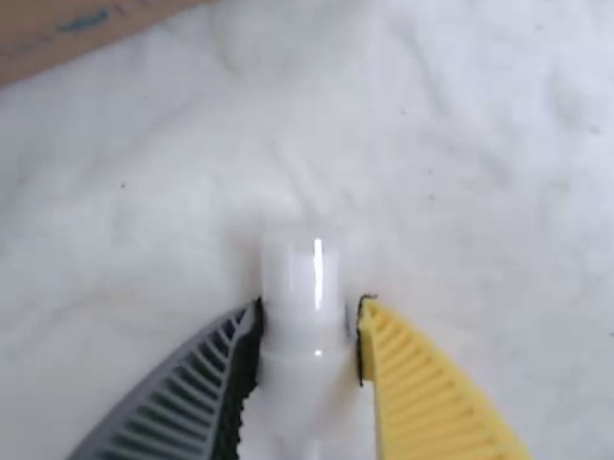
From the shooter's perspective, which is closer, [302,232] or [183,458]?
[183,458]

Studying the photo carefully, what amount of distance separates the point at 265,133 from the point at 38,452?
0.297ft

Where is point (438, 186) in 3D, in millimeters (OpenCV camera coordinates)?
(32, -10, 130)

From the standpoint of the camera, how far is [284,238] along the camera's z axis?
118mm

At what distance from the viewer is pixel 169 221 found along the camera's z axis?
0.124 metres

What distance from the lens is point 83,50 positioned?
4.44 inches

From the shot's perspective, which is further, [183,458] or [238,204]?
[238,204]

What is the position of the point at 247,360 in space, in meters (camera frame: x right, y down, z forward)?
(-0.012, 0.027, 0.112)

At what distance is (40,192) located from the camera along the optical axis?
0.397 feet

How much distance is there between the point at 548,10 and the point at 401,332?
0.085m

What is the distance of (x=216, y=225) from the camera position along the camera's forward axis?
4.94 inches

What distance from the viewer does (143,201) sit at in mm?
123

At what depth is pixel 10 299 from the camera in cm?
12.3

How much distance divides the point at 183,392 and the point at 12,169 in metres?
0.065

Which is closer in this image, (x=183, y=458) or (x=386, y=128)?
(x=183, y=458)

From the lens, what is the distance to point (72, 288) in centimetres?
12.4

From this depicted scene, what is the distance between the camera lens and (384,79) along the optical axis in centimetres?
12.6

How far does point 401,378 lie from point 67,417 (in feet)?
0.264

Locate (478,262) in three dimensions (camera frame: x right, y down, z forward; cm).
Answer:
(4.3, 0.8, 13.3)

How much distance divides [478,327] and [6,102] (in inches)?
4.75

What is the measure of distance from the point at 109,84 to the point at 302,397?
0.080 m
